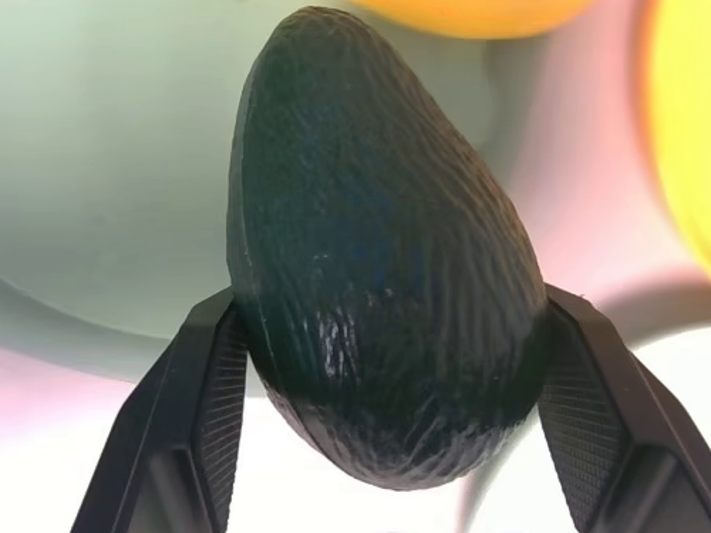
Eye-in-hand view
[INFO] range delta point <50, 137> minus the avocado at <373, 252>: 8.5 cm
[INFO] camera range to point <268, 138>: 10.9 cm
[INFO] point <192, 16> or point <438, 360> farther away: point <192, 16>
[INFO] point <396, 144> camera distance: 10.5 cm
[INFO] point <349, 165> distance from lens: 10.2 cm
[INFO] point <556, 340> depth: 12.0 cm
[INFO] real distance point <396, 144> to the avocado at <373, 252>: 2.3 cm
